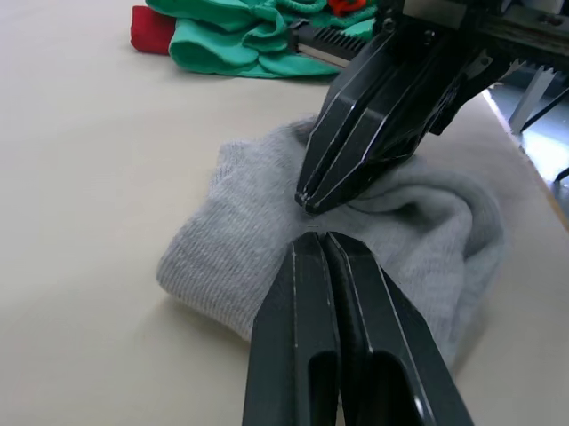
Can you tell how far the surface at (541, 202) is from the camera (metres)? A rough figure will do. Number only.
0.15
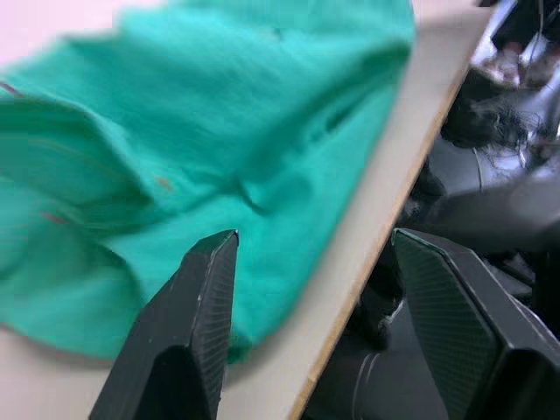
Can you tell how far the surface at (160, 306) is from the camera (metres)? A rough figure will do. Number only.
0.07
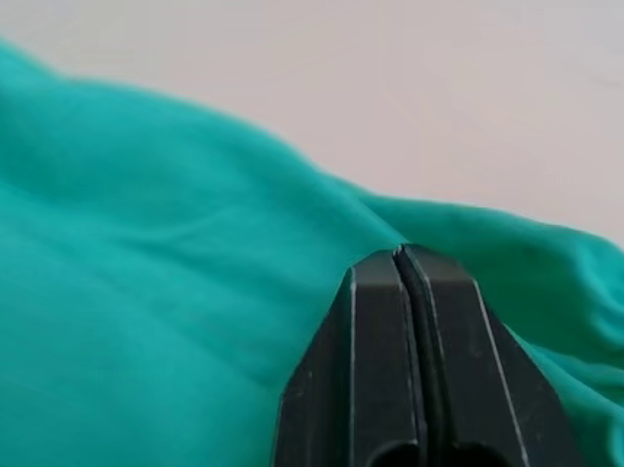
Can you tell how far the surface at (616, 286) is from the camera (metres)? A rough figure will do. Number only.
0.10
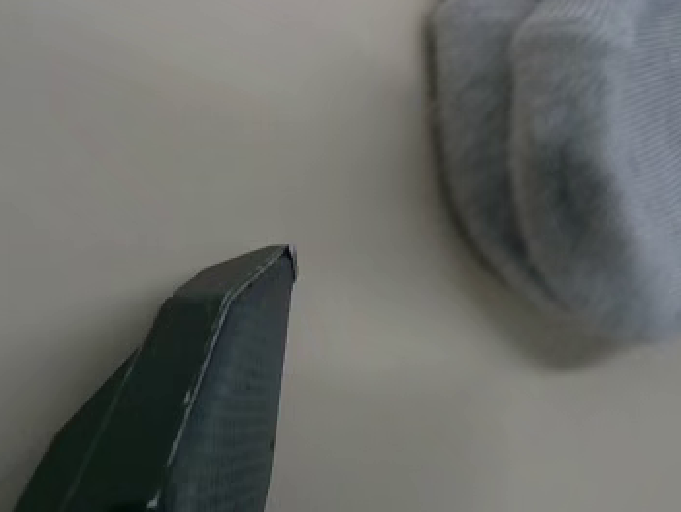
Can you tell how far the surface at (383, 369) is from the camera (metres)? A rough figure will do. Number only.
0.11
